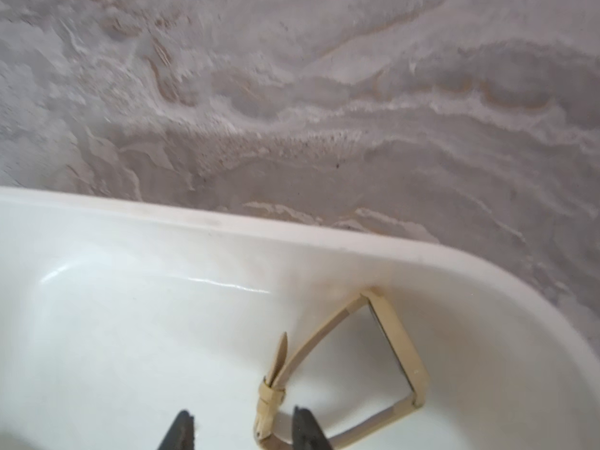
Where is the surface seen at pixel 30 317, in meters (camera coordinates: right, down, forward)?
(-0.138, 0.044, 0.142)

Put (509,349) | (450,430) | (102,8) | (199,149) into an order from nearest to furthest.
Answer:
(509,349)
(450,430)
(199,149)
(102,8)

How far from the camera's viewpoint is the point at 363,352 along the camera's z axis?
0.455 feet

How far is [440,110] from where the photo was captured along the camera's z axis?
176 mm

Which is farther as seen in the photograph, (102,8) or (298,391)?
(102,8)

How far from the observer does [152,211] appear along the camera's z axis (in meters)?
0.100

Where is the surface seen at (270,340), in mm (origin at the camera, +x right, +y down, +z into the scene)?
(-14, 49, 143)

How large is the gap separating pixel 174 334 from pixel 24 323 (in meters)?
0.079

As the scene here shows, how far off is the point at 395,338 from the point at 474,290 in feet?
0.112

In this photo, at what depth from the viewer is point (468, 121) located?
0.570 ft

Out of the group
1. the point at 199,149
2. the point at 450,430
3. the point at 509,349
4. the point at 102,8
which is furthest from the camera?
the point at 102,8

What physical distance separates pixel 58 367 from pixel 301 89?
0.187 m

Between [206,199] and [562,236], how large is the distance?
0.534ft

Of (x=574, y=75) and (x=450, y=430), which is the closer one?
(x=450, y=430)

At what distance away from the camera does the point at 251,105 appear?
0.593 feet

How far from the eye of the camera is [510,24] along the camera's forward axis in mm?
185

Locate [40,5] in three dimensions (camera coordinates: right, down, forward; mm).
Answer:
(-183, -144, 208)

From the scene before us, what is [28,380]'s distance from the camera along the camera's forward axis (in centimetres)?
13.9

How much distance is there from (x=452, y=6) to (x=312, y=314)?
0.541 feet

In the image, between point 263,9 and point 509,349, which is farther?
point 263,9

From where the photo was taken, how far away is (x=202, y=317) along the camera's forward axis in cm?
14.6

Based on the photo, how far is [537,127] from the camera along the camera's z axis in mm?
172
